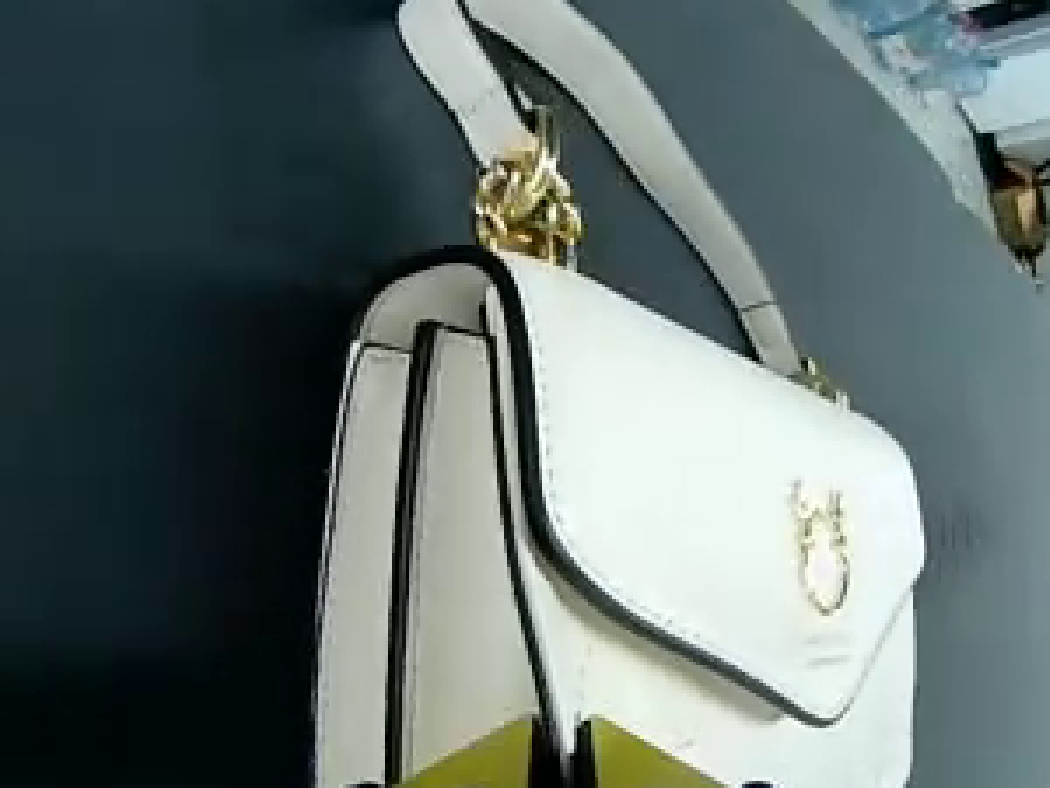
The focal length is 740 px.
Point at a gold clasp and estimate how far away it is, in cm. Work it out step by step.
Position in the image: (526, 204)
Opposite edges: (473, 215), (566, 185)
Apparent size = √((566 - 473)² + (215 - 185)²) = 98 px
True size ≈ 2.3 cm
Depth = focal length × true size / apparent size = 740 × 2.3 / 98 = 17.4 cm
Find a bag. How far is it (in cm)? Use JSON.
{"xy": [635, 523], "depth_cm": 12.8}
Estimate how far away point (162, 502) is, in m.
0.129
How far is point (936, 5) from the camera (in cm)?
244.5
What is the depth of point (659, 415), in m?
0.138
